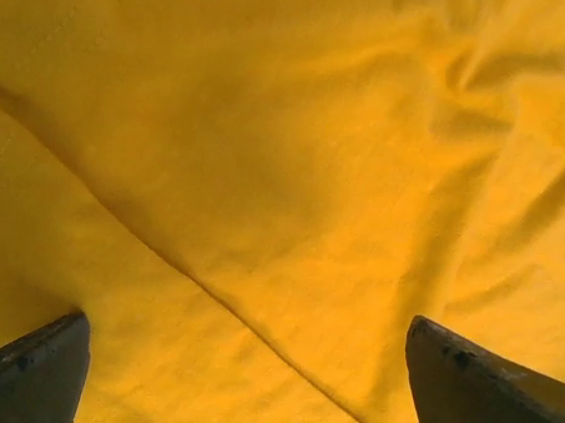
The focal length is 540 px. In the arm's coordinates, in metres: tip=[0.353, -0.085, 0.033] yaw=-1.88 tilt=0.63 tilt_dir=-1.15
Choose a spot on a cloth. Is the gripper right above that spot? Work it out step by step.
Cloth: pixel (258, 152)
Spot straight below the gripper: (209, 292)
Gap right in the image: about 0.017 m
Gap up in the image: about 0.041 m
Image right, in the arm's axes = (cos(yaw), sin(yaw)) = (cos(-1.88), sin(-1.88)) = (-0.304, -0.953)
Image up, in the arm's axes = (-sin(yaw), cos(yaw)) = (0.953, -0.304)
Move = gap right * image right + gap up * image up = 0.017 * (-0.304, -0.953) + 0.041 * (0.953, -0.304) = (0.034, -0.029) m
New position = tip + move = (0.353, -0.085) + (0.034, -0.029) = (0.387, -0.114) m
Length of the move = sqrt(0.034^2 + (-0.029)^2) = 0.045 m
Lined up (within 0.02 m)? 0.045 >= 0.02, so no
